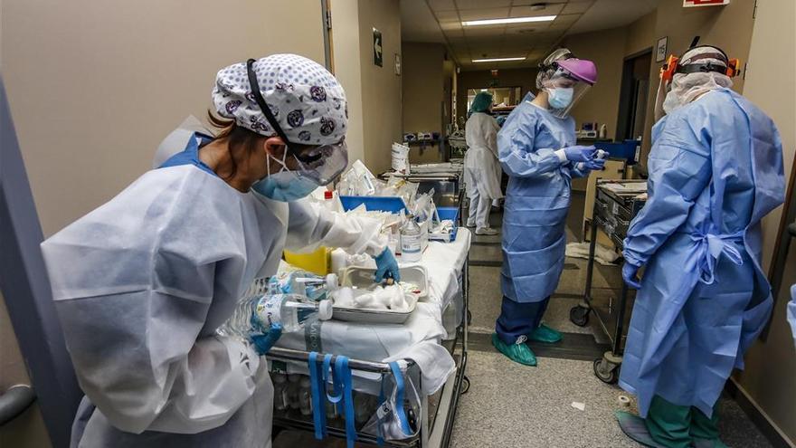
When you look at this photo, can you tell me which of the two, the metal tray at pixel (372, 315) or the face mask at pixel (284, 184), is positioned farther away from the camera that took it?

the metal tray

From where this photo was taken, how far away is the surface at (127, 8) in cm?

109.8 cm

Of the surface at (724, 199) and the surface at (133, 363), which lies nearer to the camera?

the surface at (133, 363)

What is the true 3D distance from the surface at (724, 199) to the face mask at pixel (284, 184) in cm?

133.2 cm

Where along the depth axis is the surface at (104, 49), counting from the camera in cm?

105.1 cm

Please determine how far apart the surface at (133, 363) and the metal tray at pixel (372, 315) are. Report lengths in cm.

53.8 cm

